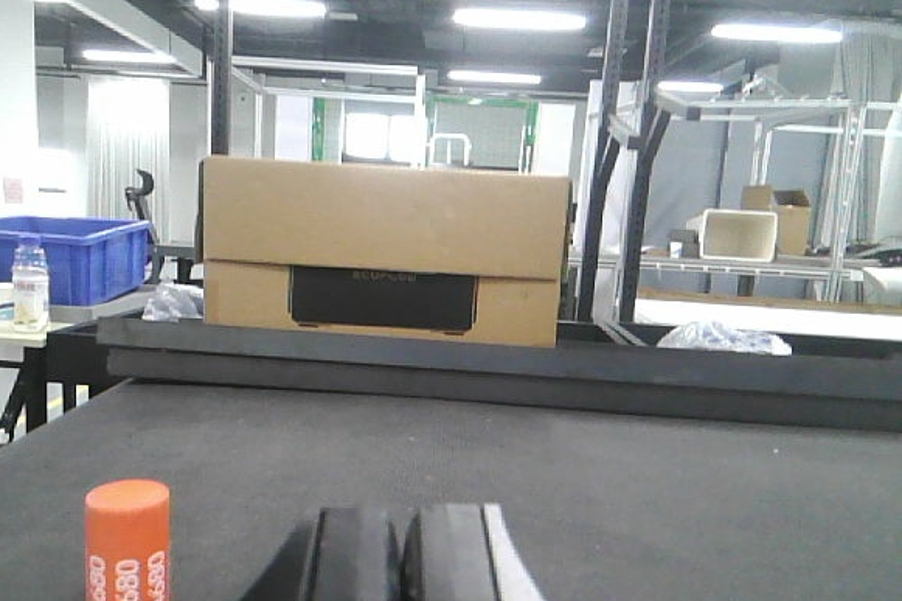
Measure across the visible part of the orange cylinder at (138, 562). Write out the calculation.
True size: about 4.4 cm
Opposite edges: (86, 562), (169, 562)
Size in the image = 169 - 86 = 83 px
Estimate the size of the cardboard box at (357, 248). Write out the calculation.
True size: about 43.8 cm
Opposite edges: (203, 238), (560, 262)
Size in the image = sqrt((560 - 203)^2 + (262 - 238)^2) = 358 px
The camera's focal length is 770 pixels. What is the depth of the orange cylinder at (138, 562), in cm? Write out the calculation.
Depth = focal length * true size / size in the image = 770 * 4.4 / 83 = 40.8 cm
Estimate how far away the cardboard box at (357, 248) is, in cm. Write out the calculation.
Depth = focal length * true size / size in the image = 770 * 43.8 / 358 = 94.2 cm
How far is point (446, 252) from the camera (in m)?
0.940
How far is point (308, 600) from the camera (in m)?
0.088
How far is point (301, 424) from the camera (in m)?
0.832
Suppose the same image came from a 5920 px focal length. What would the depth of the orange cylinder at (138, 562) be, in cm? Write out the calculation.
Depth = focal length * true size / size in the image = 5920 * 4.4 / 83 = 313.8 cm
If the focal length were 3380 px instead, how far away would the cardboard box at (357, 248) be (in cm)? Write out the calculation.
Depth = focal length * true size / size in the image = 3380 * 43.8 / 358 = 413.5 cm
